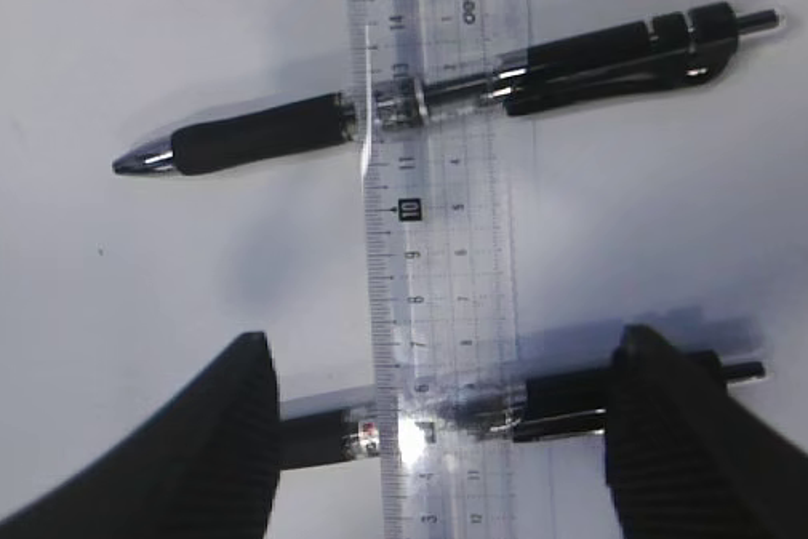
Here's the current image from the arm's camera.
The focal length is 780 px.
(1) Give me the fingertip distance to the pen at 677,50. Give it in inches.
Solution: 3.3 in
(2) I'm the arm. In my wrist camera, how far is the ruler at 436,13 above or below where I'm pointing in inches?
Solution: Up: 1.4 in
(3) Distance of the ruler at 436,13 from the lens in inches?
Solution: 6.9 in
